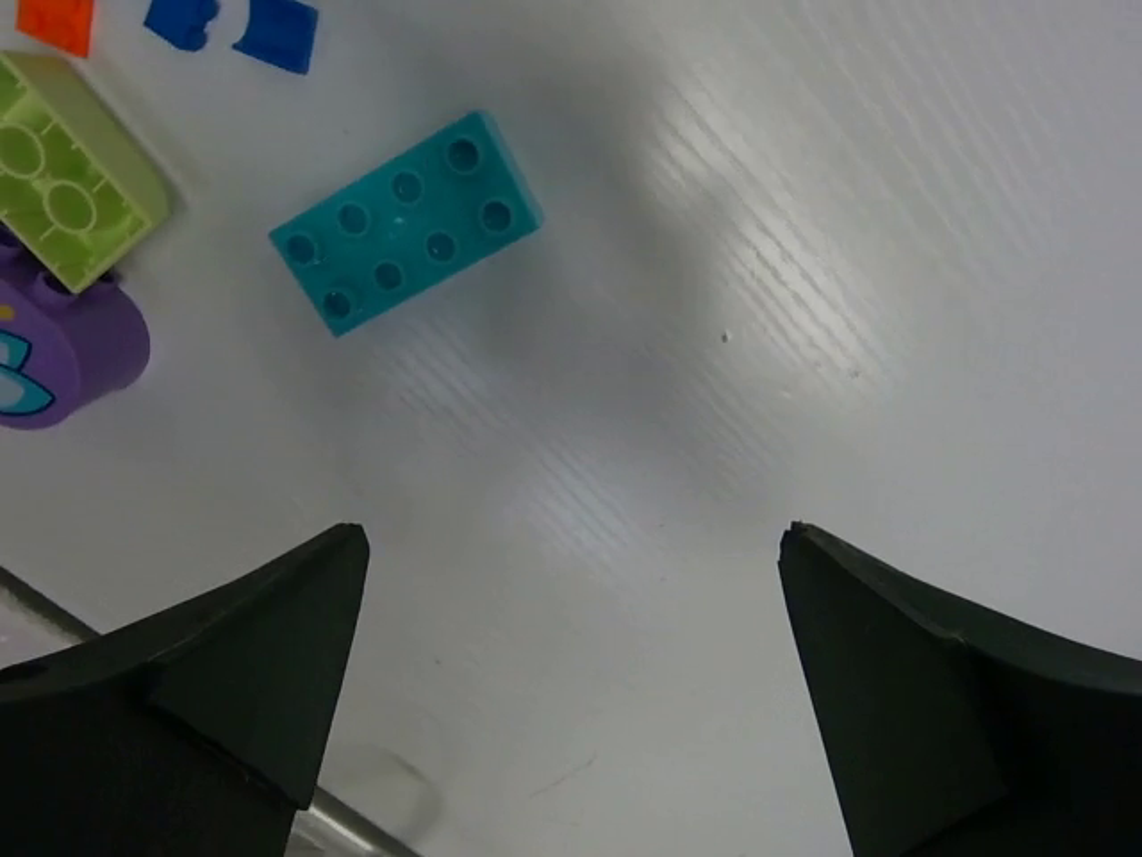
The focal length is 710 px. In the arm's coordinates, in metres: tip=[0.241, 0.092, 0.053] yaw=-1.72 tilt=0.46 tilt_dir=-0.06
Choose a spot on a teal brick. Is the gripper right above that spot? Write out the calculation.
Teal brick: pixel (407, 220)
Spot straight below the gripper: (582, 416)
Error right in the image ≈ -0.042 m
Error up in the image ≈ 0.060 m
Image right, in the arm's axes = (cos(yaw), sin(yaw)) = (cos(-1.72), sin(-1.72)) = (-0.149, -0.989)
Image up, in the arm's axes = (-sin(yaw), cos(yaw)) = (0.989, -0.149)
Move = error right × image right + error up × image up = -0.042 × (-0.149, -0.989) + 0.060 × (0.989, -0.149) = (0.066, 0.033) m
Goal = tip + move = (0.241, 0.092) + (0.066, 0.033) = (0.307, 0.125) m
Length of the move = √(0.066² + 0.033²) = 0.074 m
Lined up (within 0.02 m)? 0.074 ≥ 0.02, so no
